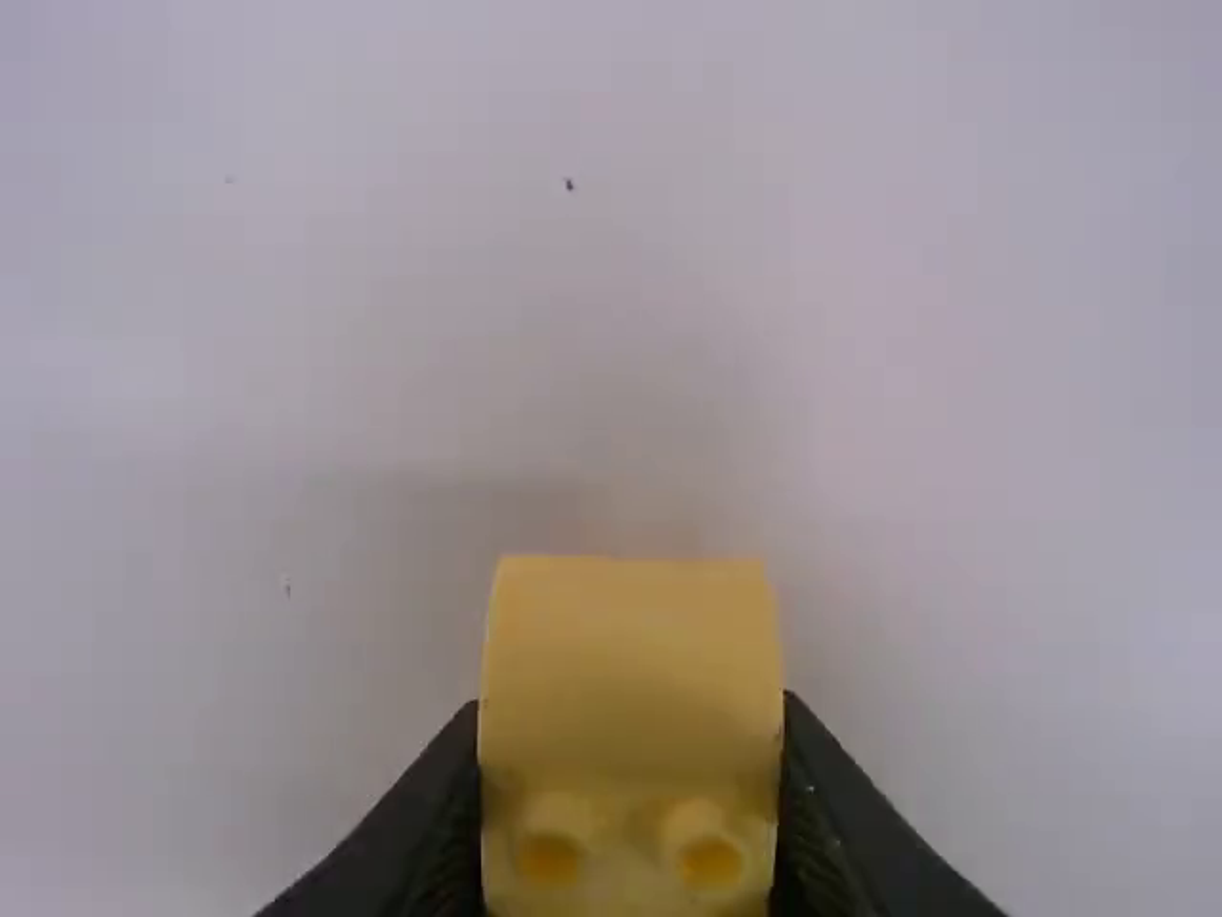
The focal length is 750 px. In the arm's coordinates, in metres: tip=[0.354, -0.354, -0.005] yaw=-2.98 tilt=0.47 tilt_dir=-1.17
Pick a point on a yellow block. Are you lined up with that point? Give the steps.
Yellow block: at (631, 660)
Where the gripper would land: (631, 736)
Gap right in the image: about 0.002 m
Gap up in the image: about 0.014 m
Image right, in the arm's axes = (cos(yaw), sin(yaw)) = (cos(-2.98), sin(-2.98)) = (-0.987, -0.161)
Image up, in the arm's axes = (-sin(yaw), cos(yaw)) = (0.161, -0.987)
Move = gap right * image right + gap up * image up = 0.002 * (-0.987, -0.161) + 0.014 * (0.161, -0.987) = (0.000, -0.014) m
New position = tip + move = (0.354, -0.354) + (0.000, -0.014) = (0.354, -0.368) m
Distance to move = sqrt(0.000^2 + (-0.014)^2) = 0.014 m
Lined up (within 0.02 m)? 0.014 < 0.02, so yes
